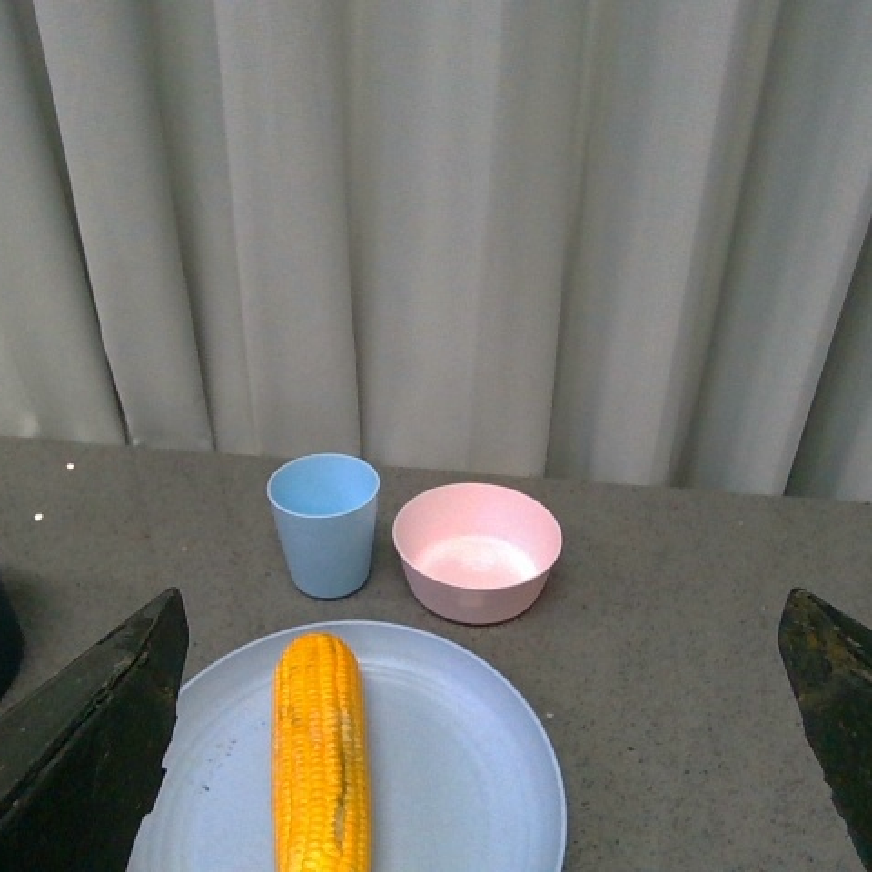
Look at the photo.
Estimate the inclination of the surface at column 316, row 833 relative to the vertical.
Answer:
about 87°
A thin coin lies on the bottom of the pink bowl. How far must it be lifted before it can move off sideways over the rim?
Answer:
about 4 centimetres
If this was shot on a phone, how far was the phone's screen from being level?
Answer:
about 60°
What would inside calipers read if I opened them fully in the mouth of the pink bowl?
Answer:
about 11 centimetres
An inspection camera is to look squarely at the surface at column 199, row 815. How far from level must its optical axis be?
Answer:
about 85°
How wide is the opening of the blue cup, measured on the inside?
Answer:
about 7 centimetres
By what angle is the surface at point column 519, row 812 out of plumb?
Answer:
about 64°
